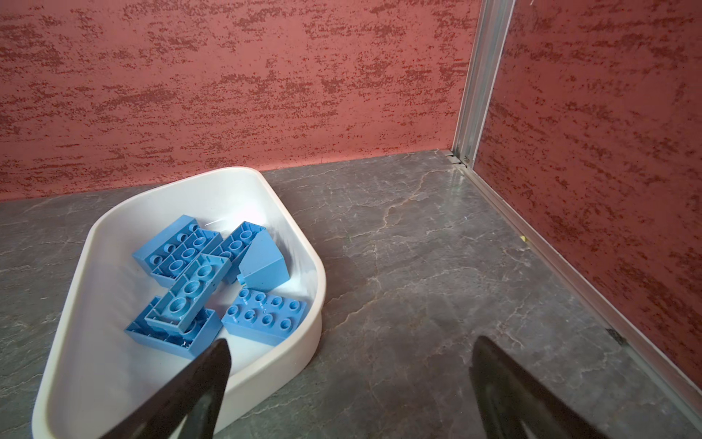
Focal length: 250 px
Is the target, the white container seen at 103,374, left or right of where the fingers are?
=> With respect to the fingers, the white container seen at 103,374 is located on the left.
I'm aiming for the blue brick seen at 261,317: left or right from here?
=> To reach the blue brick seen at 261,317, the hand has to go left.
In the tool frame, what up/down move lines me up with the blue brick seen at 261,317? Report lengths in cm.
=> The up/down offset of the blue brick seen at 261,317 from the tool axis, in the tool frame, is 6.9 cm down.
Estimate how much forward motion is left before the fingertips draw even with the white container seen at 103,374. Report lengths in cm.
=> Depth-wise, along the approach, the white container seen at 103,374 lies in front of the fingers by 3.8 cm.
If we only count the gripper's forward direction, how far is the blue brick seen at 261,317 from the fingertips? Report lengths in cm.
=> In the gripper's forward direction, the gap from the tips to the blue brick seen at 261,317 measures 7.8 cm.
